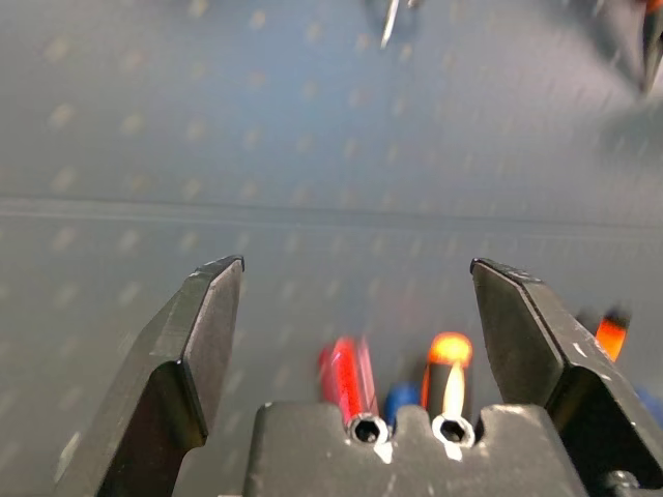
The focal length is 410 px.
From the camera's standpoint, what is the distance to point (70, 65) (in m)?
0.154

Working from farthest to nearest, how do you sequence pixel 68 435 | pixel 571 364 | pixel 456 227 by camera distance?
pixel 456 227 > pixel 68 435 > pixel 571 364

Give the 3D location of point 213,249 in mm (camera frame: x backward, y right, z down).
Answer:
(-189, -53, 0)

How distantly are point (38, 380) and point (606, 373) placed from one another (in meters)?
0.204

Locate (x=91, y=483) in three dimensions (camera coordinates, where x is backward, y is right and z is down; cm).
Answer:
(-5.8, -3.4, 3.3)

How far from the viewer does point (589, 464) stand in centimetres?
7.3

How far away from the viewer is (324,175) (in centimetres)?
20.1

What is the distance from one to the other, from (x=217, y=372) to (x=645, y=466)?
0.278 ft

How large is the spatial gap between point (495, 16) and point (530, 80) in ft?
0.140

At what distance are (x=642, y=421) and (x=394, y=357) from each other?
0.602 ft

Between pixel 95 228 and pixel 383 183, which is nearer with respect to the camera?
pixel 95 228

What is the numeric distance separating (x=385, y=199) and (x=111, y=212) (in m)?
0.130

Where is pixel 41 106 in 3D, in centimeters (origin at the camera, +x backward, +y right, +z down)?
(-15.4, -10.8, -5.4)

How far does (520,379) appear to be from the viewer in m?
0.092

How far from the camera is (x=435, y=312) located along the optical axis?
247 millimetres

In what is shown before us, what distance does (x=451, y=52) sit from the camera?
21.2 centimetres

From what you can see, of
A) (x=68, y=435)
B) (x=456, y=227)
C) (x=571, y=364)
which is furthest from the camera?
(x=456, y=227)

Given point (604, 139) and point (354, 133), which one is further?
point (604, 139)

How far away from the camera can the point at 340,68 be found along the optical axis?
192 millimetres

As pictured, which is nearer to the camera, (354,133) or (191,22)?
(191,22)

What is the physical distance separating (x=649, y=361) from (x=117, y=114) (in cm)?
43.2

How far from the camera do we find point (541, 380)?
0.272 feet

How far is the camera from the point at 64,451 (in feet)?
0.607
